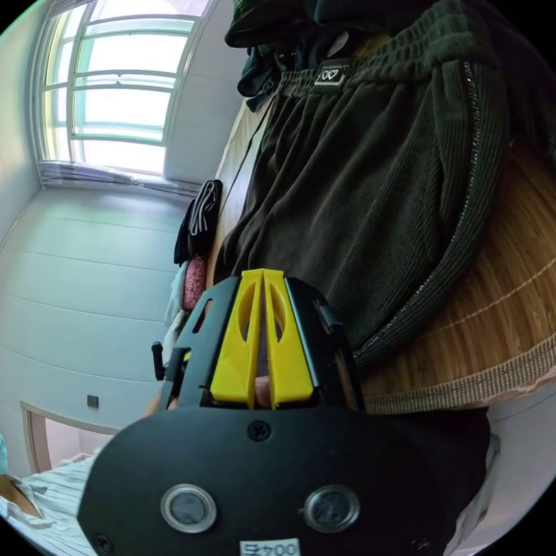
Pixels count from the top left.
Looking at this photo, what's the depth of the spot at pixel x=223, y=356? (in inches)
2.7 in
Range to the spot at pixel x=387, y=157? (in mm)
128 mm
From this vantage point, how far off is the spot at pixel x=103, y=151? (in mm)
1596 mm
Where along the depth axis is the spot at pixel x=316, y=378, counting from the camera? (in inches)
2.5 in
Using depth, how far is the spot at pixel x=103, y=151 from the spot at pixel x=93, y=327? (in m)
2.192 m
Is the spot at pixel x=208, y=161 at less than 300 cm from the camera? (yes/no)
Yes
